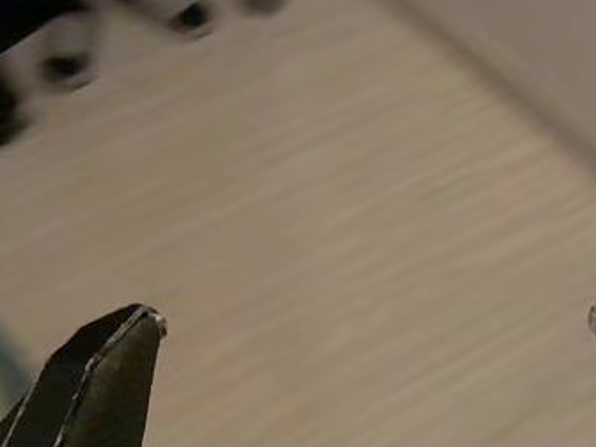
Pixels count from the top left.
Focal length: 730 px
- How much distance separates the camera from pixel (38,424)? Use a full sentence.
- Measured from the camera, pixel (38,424) is 77 mm away.
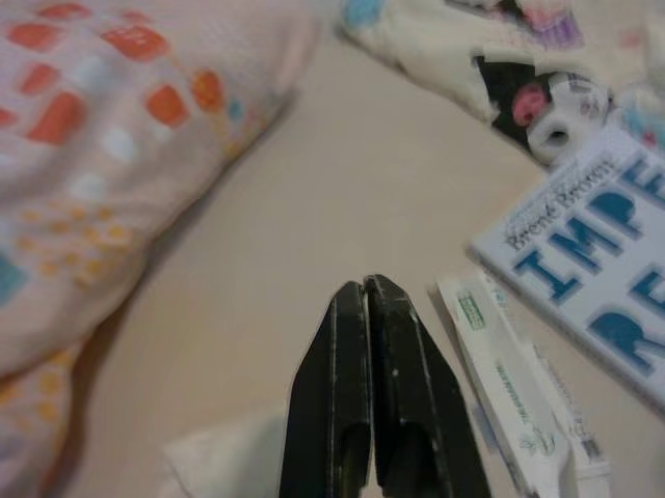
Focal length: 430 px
- How much distance separates the camera from pixel (387,160)? Use a full sentence.
- Measured from the camera, pixel (387,160) is 420 mm away.
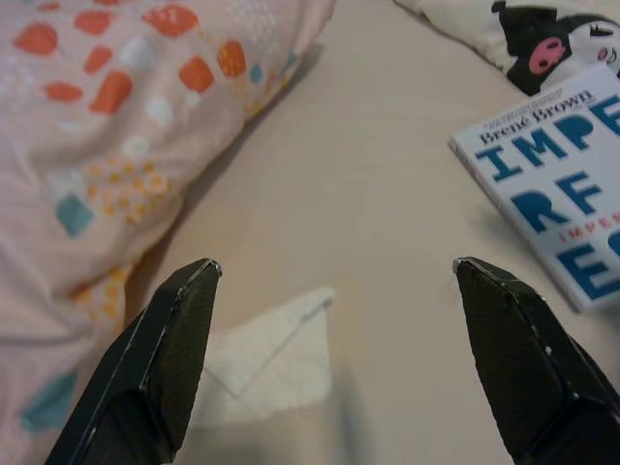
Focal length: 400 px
- How much distance separates the camera from pixel (39,242)? Use a full sentence.
- Measured from the camera, pixel (39,242) is 200 mm away.
